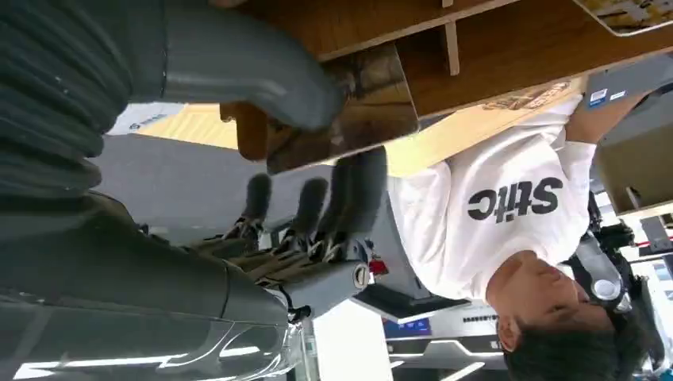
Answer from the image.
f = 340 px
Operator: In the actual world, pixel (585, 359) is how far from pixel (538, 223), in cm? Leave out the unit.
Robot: 27.0
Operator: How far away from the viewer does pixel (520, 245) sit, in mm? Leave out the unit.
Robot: 703
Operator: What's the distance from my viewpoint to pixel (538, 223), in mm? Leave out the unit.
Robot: 715
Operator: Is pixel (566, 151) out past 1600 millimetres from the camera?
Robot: no
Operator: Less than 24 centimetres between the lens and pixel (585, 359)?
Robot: no
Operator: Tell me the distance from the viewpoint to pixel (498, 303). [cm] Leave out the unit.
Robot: 68.2
